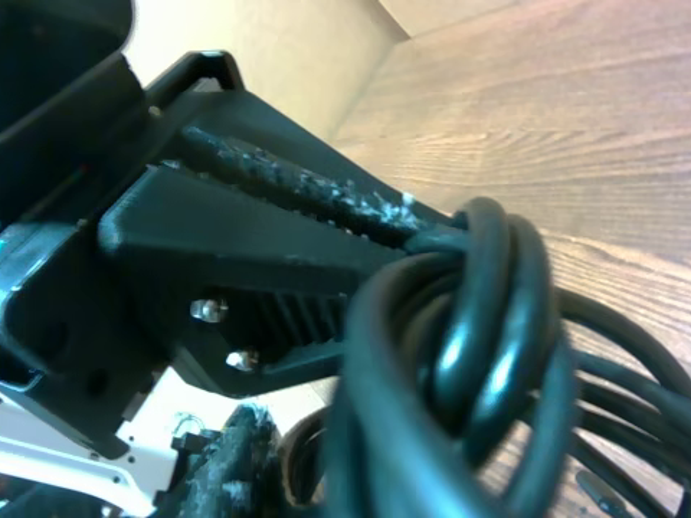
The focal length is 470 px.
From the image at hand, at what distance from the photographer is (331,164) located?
0.096 m

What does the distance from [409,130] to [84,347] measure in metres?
0.748

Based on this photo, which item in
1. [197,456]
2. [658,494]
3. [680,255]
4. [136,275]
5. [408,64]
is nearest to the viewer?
[136,275]

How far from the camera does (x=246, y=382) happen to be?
11.6 cm

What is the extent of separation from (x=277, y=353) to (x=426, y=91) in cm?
78.1

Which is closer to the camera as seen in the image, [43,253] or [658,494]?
[43,253]

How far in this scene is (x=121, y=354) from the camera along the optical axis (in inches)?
4.01

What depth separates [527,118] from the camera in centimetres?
58.0

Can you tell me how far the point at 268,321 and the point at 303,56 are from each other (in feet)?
3.208

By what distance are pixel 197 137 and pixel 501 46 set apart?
2.397ft

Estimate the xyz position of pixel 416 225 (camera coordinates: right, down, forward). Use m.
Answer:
(0.013, -0.006, 0.089)

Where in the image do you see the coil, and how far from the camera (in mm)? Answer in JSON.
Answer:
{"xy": [468, 346], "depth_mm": 68}

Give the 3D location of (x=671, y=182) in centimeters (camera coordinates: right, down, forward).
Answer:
(27.1, -6.4, 40.1)

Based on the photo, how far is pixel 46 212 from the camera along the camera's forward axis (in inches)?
3.40

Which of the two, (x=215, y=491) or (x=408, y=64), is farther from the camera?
(x=408, y=64)

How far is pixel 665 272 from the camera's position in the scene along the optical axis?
36.6cm

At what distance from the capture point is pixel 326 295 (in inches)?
3.54

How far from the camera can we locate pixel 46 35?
7.3 cm
